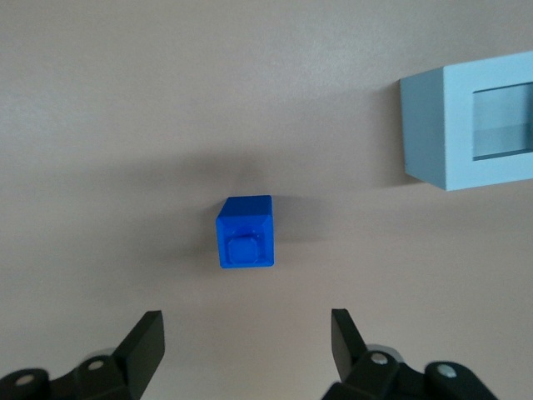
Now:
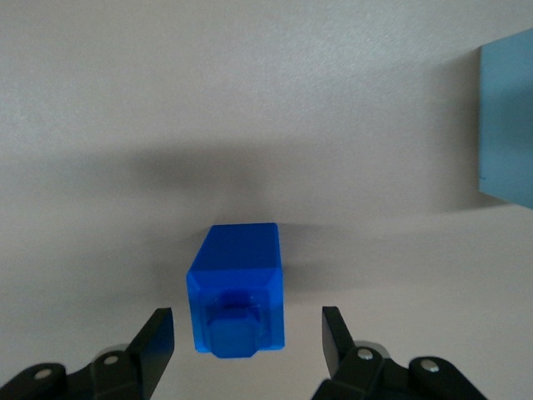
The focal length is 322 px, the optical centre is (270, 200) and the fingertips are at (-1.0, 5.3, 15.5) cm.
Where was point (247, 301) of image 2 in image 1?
[251, 233]
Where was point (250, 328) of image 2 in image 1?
[252, 245]
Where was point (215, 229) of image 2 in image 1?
[230, 199]
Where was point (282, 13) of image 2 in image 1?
[272, 60]
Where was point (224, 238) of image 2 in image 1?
[236, 202]
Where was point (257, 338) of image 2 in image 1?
[257, 253]
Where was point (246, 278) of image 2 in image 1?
[250, 220]
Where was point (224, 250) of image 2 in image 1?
[237, 208]
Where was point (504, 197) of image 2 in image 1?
[421, 178]
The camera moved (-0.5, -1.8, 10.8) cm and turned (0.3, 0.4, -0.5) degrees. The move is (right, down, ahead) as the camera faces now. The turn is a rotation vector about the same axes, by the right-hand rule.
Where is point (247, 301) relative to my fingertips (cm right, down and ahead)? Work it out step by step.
Match in image 1: (251, 233)
Lens distortion: small
Without the rotation = (251, 233) rotated by (-0.3, -0.4, 0.5) degrees = (248, 235)
Shift in y = 235 − 301 = -66 px
Pixels from centre = 235 − 200 = 35 px
Depth = (focal length × move down − pixels from centre × move ahead) ÷ shift = (322 × (-1.8) − 35 × 10.8) ÷ (-66) = (-579.6 − 378) ÷ (-66) = -957.6 ÷ (-66) = 14.5 cm
Right of the camera = (x − centre x) × depth ÷ focal length = (247 − 270) × 14.5 ÷ 322 = -1.0 cm
Down from the camera = (y − centre y) × depth ÷ focal length = (301 − 200) × 14.5 ÷ 322 = 4.5 cm
Offset = (right, down, depth) − fingertips = (-1.0, 4.5, 14.5) − (-1.0, 5.3, 15.5) = (0.0, -0.8, -1.0) cm
If I closed now, would that point be between the fingertips? yes
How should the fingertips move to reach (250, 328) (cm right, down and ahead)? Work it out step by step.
Match in image 1: (252, 245)
Lens distortion: small
Without the rotation = (252, 245) rotated by (-0.3, -0.4, 0.5) degrees = (249, 247)
Shift in y = 247 − 328 = -81 px
Pixels from centre = 247 − 200 = 47 px
Depth = (focal length × move down − pixels from centre × move ahead) ÷ shift = (322 × (-1.8) − 47 × 10.8) ÷ (-81) = (-579.6 − 507.6) ÷ (-81) = -1087.2 ÷ (-81) = 13.4 cm
Right of the camera = (x − centre x) × depth ÷ focal length = (250 − 270) × 13.4 ÷ 322 = -0.8 cm
Down from the camera = (y − centre y) × depth ÷ focal length = (328 − 200) × 13.4 ÷ 322 = 5.3 cm
Offset = (right, down, depth) − fingertips = (-0.8, 5.3, 13.4) − (-1.0, 5.3, 15.5) = (0.2, 0.0, -2.1) cm
If I closed now, would that point be between the fingertips? yes
